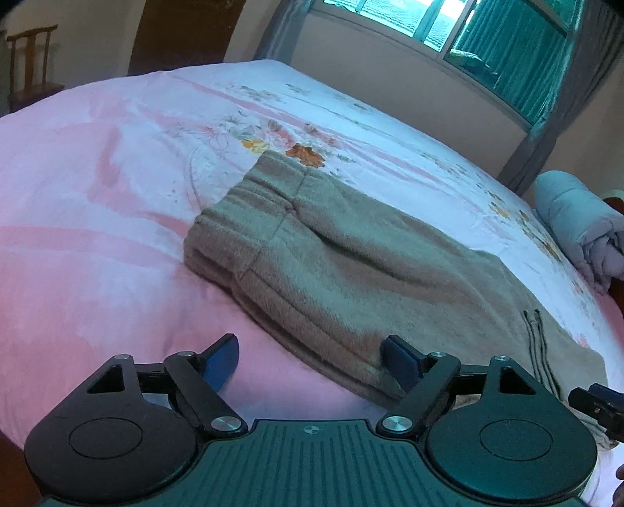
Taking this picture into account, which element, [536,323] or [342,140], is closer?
[536,323]

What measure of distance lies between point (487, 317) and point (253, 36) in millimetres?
1927

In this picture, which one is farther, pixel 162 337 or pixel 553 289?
pixel 553 289

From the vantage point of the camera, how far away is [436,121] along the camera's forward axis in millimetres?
1516

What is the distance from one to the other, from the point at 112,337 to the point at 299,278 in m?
0.115

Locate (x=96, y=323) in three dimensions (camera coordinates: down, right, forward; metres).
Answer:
(0.028, -0.115, 0.124)

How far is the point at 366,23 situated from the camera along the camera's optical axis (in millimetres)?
1236

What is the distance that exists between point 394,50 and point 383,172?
4.726 ft

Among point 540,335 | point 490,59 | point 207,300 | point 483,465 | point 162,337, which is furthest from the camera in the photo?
point 490,59

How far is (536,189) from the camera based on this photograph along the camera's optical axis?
1.148 metres

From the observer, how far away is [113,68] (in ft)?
4.677

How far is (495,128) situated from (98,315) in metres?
2.075

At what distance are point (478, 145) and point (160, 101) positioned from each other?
1.845 metres

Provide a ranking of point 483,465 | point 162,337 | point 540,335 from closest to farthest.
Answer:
point 483,465
point 162,337
point 540,335

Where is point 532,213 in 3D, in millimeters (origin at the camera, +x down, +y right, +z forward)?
(-283, 1103, 1142)

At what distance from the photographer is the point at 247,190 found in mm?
212

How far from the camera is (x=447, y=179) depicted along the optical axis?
2.097 ft

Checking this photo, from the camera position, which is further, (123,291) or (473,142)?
(473,142)

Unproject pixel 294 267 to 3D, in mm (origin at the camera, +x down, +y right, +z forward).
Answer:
(-2, -11, 186)

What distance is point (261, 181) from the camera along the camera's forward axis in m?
0.226

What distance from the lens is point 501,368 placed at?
0.263 ft

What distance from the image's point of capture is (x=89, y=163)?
209 mm

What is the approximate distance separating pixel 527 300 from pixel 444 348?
0.727 feet
